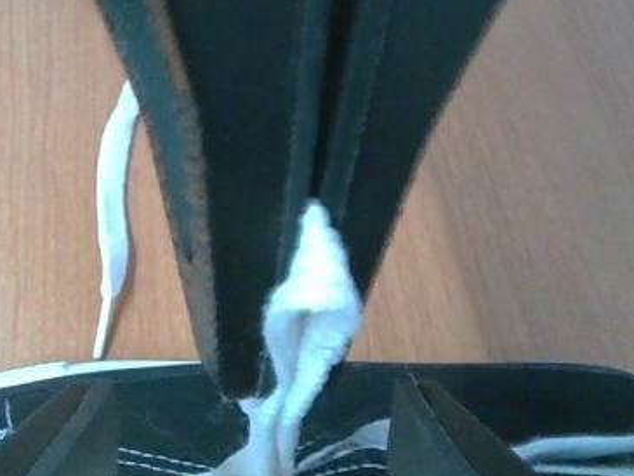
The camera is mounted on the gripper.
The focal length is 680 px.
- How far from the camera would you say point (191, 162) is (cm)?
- The camera is 5.9 centimetres from point (191, 162).
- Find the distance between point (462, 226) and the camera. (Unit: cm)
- Approximately 24.7 centimetres.
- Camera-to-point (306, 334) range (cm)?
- It's 6.8 centimetres away.
